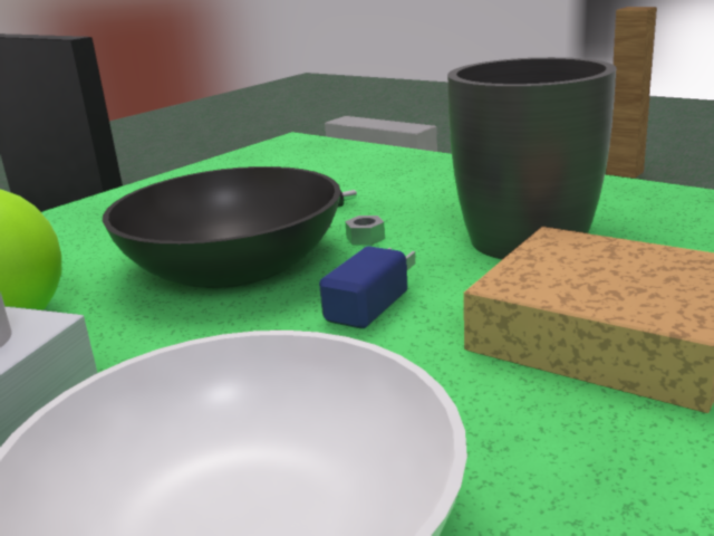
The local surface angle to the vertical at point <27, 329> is 90 deg.
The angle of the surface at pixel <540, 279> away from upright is 90 deg.
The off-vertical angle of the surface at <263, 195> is 32 deg.
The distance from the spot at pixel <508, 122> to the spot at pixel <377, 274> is 91 mm.
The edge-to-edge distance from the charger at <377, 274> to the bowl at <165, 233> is 23 mm.
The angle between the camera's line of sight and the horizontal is 23 deg.
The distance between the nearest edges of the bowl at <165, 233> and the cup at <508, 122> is 58 mm.
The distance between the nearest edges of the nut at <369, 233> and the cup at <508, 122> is 43 mm.
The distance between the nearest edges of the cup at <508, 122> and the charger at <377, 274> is 38 mm.
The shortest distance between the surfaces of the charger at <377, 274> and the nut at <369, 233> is 40 mm.
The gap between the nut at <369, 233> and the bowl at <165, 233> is 16 mm.
